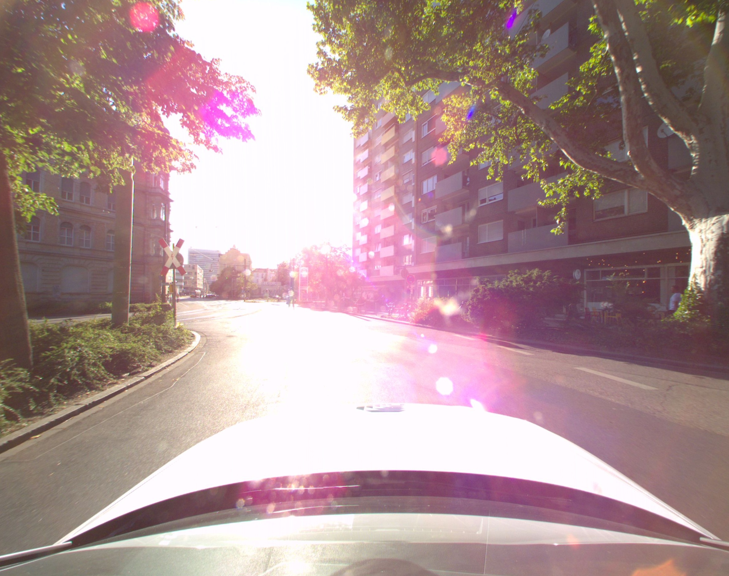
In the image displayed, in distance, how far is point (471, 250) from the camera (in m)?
22.6

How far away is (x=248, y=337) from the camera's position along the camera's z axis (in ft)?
35.3

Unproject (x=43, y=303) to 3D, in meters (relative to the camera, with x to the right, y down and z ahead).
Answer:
(-28.22, 1.34, 27.36)

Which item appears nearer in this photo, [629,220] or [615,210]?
[629,220]

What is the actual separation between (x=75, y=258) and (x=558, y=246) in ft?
132

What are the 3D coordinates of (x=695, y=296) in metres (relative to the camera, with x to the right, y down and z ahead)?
(7.94, 0.20, 6.72)

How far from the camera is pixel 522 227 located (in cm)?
1990

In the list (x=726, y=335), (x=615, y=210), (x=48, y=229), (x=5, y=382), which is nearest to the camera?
(x=5, y=382)

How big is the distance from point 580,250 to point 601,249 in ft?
2.98

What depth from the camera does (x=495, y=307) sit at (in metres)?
11.5

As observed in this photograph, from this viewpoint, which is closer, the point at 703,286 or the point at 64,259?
the point at 703,286

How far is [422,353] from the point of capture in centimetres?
759

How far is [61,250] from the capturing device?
28699mm

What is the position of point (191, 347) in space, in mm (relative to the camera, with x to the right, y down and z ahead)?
(-4939, 1691, 8681)

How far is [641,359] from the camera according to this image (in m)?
6.88

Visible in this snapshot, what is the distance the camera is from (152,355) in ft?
21.3

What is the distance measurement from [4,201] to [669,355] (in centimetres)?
1260

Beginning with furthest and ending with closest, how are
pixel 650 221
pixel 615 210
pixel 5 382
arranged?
1. pixel 615 210
2. pixel 650 221
3. pixel 5 382

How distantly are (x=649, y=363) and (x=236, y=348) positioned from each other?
34.2ft

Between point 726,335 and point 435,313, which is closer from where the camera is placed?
point 726,335

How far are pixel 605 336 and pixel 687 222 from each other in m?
3.41

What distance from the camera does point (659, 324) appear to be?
6.99 metres

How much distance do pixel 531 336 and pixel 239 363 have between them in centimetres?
918
